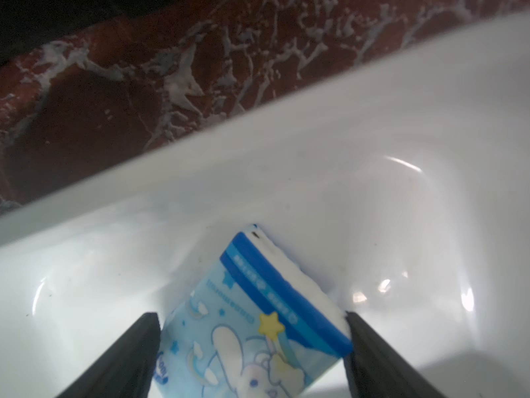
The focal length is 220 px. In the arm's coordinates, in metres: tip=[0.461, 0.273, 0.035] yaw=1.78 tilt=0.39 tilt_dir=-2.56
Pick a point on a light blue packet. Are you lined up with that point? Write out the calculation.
Light blue packet: pixel (245, 327)
Going straight down, the gripper lands at: (249, 323)
Gap right in the image ~ 0.000 m
Gap up in the image ~ 0.007 m
Image right, in the arm's axes = (cos(yaw), sin(yaw)) = (cos(1.78), sin(1.78)) = (-0.208, 0.978)
Image up, in the arm's axes = (-sin(yaw), cos(yaw)) = (-0.978, -0.208)
Move = gap right * image right + gap up * image up = 0.000 * (-0.208, 0.978) + 0.007 * (-0.978, -0.208) = (-0.007, -0.001) m
New position = tip + move = (0.461, 0.273) + (-0.007, -0.001) = (0.454, 0.272) m
Distance to move = sqrt((-0.007)**2 + (-0.001)**2) = 0.007 m
Lined up (within 0.02 m)? 0.007 < 0.02, so yes
